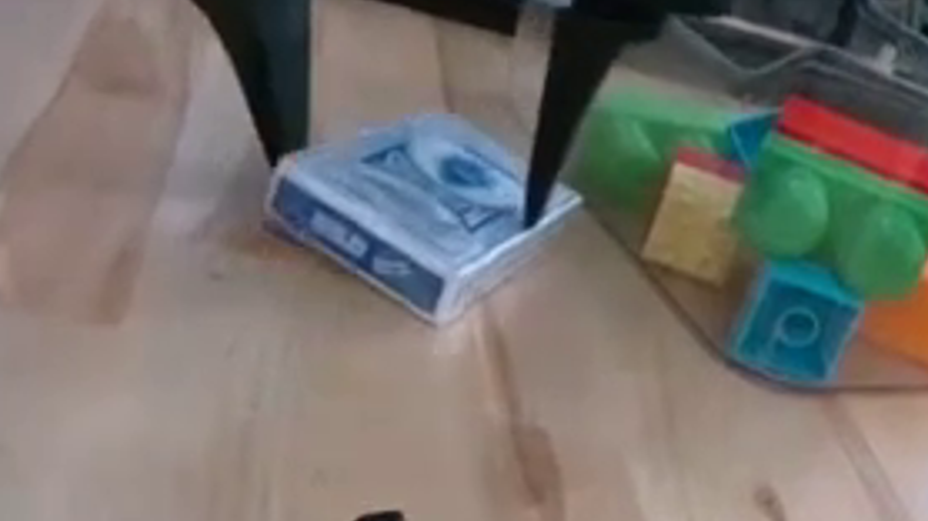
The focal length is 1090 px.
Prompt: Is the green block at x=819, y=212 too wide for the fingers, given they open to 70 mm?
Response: nope

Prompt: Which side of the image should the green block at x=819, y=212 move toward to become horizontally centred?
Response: left

